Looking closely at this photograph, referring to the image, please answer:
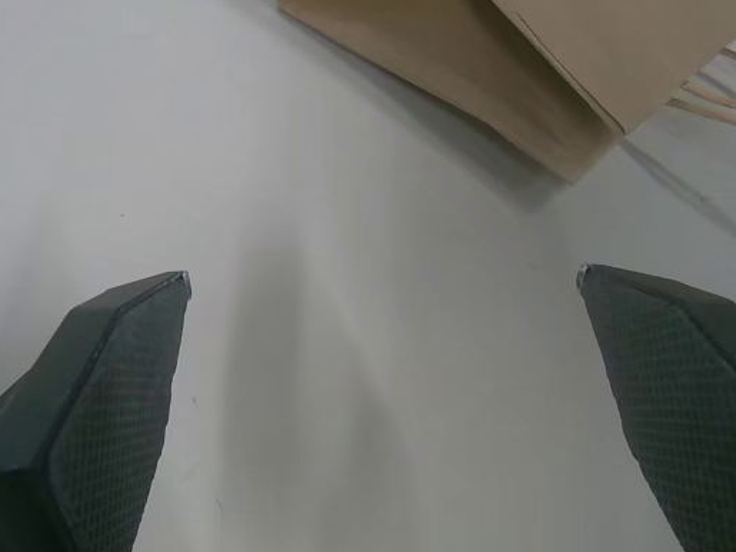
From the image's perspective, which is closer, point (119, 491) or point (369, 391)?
point (119, 491)

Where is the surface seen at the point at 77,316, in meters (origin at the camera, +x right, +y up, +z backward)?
(-0.039, -0.005, -0.073)

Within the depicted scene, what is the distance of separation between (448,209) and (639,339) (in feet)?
0.348

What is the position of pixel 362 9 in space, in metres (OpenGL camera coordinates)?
(-0.002, 0.099, -0.205)

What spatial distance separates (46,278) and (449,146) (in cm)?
13.5

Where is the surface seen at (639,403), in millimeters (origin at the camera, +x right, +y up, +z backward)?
(40, -19, -85)

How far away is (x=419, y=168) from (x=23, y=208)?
12.2cm

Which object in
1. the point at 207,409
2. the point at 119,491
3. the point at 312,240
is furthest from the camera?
the point at 312,240

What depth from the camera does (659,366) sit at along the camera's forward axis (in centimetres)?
8.0

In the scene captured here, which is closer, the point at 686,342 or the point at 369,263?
the point at 686,342

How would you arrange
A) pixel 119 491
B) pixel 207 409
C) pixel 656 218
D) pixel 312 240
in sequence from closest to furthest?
pixel 119 491 < pixel 207 409 < pixel 312 240 < pixel 656 218

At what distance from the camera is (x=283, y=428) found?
13.7 cm

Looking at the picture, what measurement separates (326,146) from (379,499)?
4.40 inches

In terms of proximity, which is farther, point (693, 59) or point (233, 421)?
point (693, 59)

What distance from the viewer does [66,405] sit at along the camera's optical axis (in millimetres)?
59

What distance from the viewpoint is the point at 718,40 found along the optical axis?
0.654ft

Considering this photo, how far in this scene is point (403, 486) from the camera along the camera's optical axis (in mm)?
136

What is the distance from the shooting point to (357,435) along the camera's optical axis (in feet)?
0.461

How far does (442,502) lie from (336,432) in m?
0.030

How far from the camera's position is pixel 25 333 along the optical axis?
13.1 centimetres

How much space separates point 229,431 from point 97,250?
0.060m

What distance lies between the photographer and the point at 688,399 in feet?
0.243

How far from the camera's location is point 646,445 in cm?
8.3
